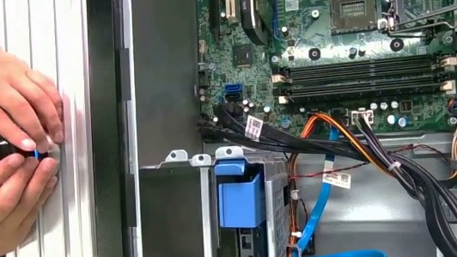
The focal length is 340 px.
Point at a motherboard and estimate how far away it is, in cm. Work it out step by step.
Pixel: (340, 30)
Edge pixels: (199, 40), (456, 38)
Apparent span = sqrt((456 - 199)**2 + (40 - 38)**2) = 257 px
Actual span ~ 24.6 cm
Depth = focal length * actual span / apparent span = 340 * 24.6 / 257 = 32.5 cm
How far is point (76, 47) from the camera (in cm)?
41.8
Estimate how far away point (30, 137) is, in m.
0.38
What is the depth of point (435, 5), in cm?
30.3
